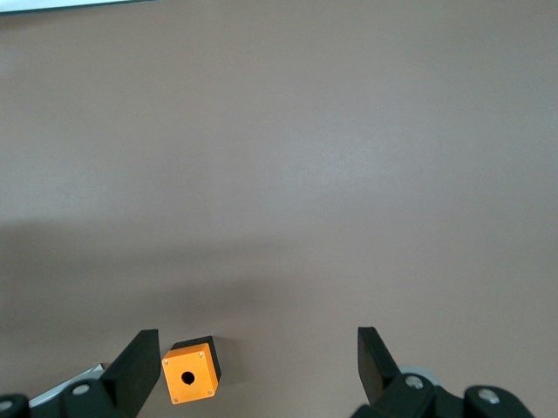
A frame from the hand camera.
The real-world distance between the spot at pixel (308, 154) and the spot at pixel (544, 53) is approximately 44 cm.
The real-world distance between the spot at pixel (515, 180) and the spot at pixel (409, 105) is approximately 23 cm.
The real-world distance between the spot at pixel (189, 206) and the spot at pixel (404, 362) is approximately 47 cm.
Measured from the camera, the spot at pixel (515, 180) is 58 cm away.
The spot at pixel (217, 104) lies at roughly 59 cm from the camera.
